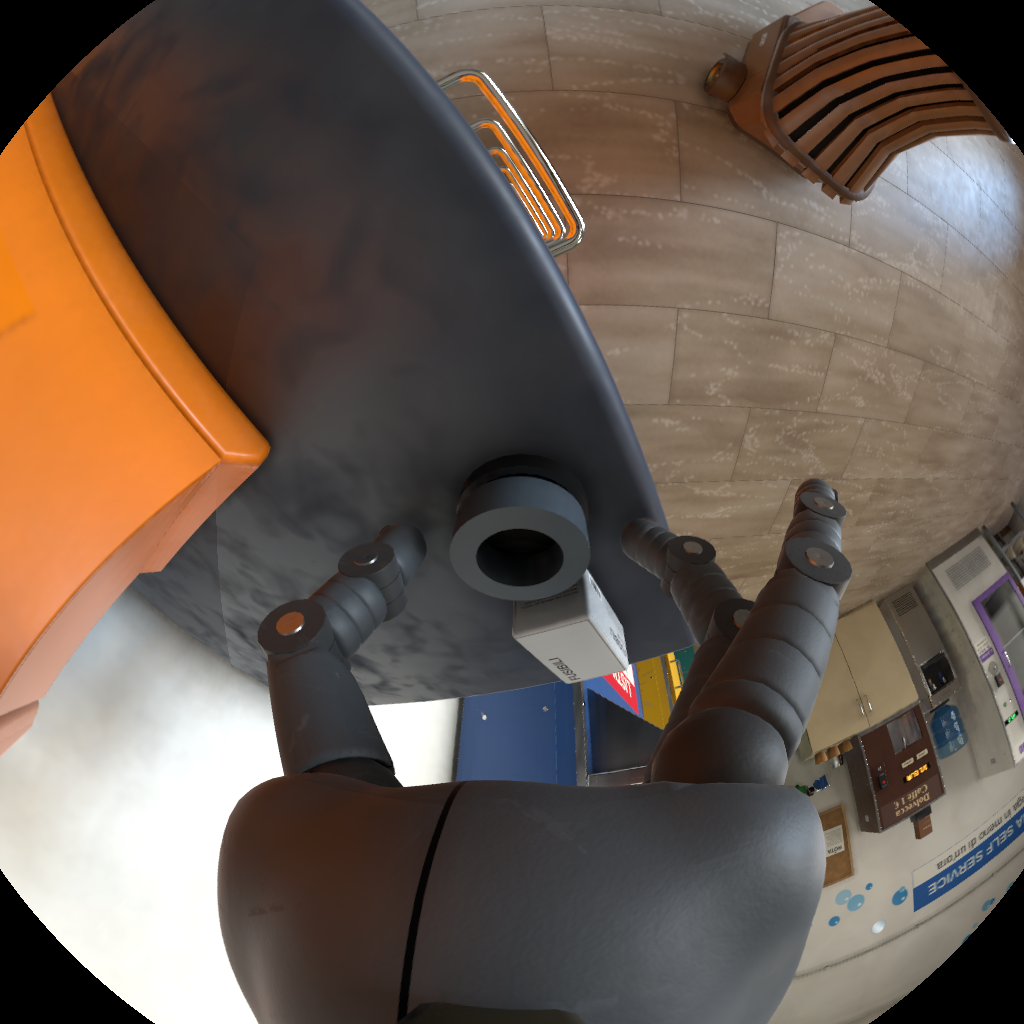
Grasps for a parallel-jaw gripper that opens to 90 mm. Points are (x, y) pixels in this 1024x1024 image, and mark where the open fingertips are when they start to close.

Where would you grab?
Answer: [[429, 517], [617, 520]]

